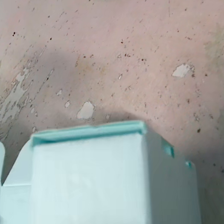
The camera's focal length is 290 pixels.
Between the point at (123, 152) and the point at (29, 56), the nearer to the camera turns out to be the point at (123, 152).
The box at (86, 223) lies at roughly 8.1 cm from the camera.
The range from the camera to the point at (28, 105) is 35.4 cm.
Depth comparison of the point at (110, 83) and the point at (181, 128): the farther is the point at (110, 83).
